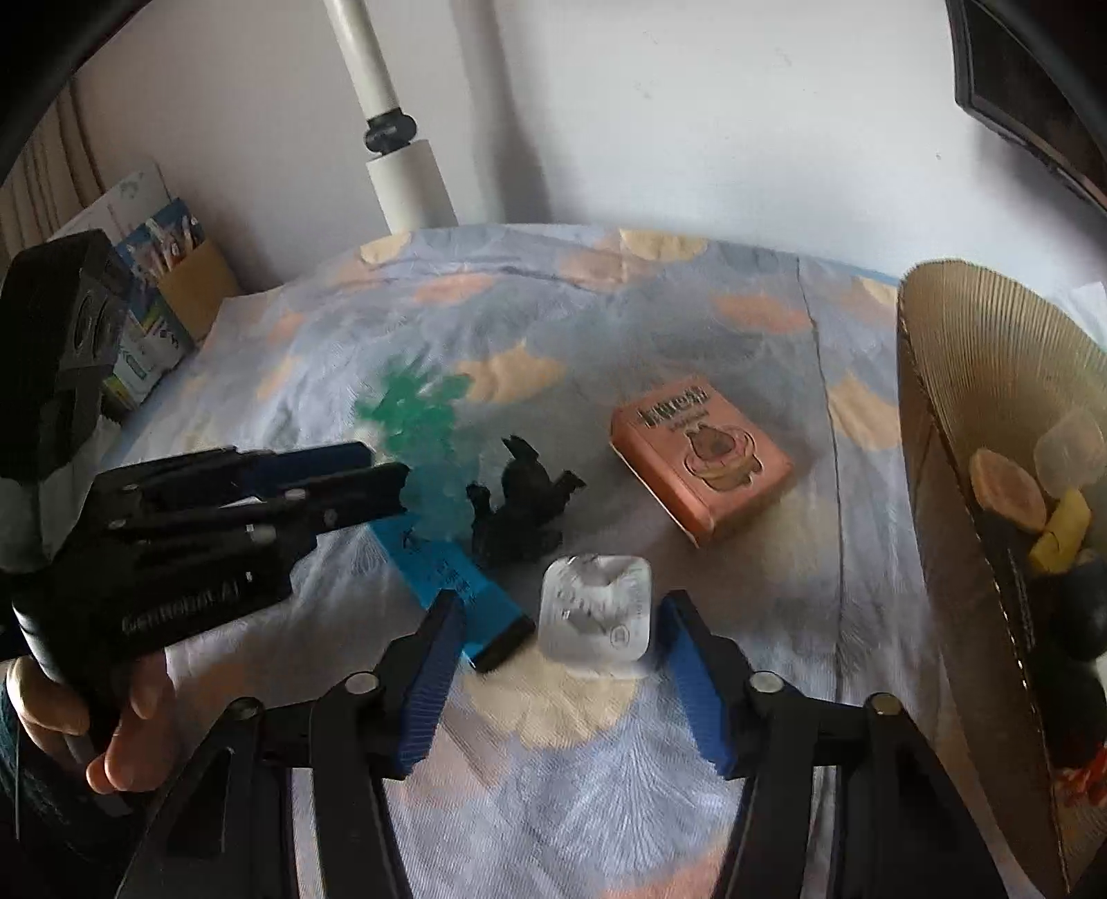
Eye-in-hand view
From this vantage point, how far off is the orange-pink tin box at (699, 457)?
Answer:
About 5.2 inches.
The white square plug adapter at (598, 616) — depth?
Answer:
About 3.8 inches.
For the log: distance between the grey-blue cloth at (623, 782) and the orange-pink tin box at (699, 457)?
Answer:
About 4.0 inches.
